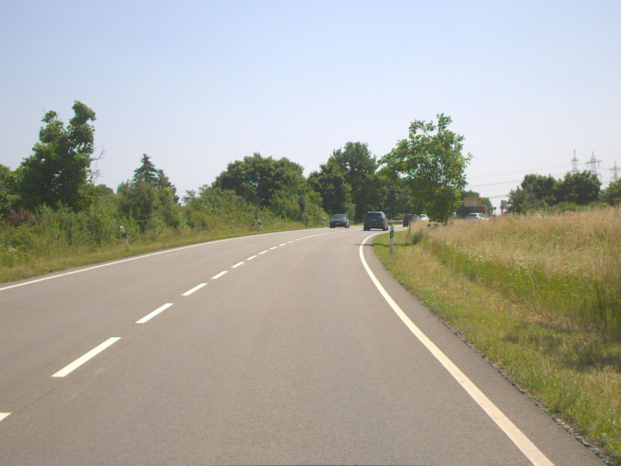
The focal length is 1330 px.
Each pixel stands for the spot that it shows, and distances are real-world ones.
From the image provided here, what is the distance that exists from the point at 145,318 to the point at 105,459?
34.5 feet

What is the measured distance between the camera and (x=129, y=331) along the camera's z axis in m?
16.4

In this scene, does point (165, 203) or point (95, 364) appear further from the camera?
point (165, 203)

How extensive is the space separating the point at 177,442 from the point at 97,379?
3375 millimetres

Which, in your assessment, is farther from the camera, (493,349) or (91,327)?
(91,327)

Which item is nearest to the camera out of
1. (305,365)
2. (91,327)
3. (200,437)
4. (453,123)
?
(200,437)

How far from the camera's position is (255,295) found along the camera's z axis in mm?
23425

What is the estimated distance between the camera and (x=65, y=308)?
1955 centimetres

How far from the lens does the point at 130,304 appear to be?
20.7 meters

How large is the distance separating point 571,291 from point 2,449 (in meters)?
14.1

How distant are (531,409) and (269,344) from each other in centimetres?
516

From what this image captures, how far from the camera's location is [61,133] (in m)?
55.8

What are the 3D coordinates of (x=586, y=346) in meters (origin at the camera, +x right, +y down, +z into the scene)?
(3.11, 1.26, 14.97)

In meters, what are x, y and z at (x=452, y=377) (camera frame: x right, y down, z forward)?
(1.29, 1.31, 12.09)

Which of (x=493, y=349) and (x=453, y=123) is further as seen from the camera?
(x=453, y=123)

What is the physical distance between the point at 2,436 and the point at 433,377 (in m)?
4.61

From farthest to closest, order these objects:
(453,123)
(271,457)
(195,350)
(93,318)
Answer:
(453,123)
(93,318)
(195,350)
(271,457)

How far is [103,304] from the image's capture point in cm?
2057

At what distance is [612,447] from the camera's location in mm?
8793

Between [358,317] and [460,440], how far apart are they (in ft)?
33.1

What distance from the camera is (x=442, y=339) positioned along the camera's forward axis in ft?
52.1

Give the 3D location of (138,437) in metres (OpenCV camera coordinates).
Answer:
(-1.14, 1.34, 8.78)

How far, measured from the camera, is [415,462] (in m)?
8.07
